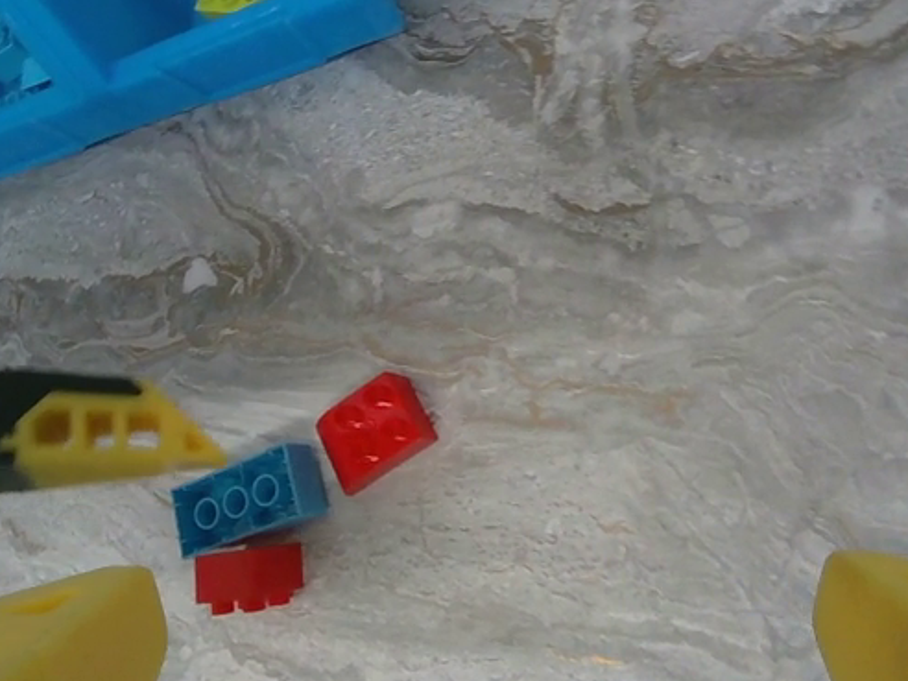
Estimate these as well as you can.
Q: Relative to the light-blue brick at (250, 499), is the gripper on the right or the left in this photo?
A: Right
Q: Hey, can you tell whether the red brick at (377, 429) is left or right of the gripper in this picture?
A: Left
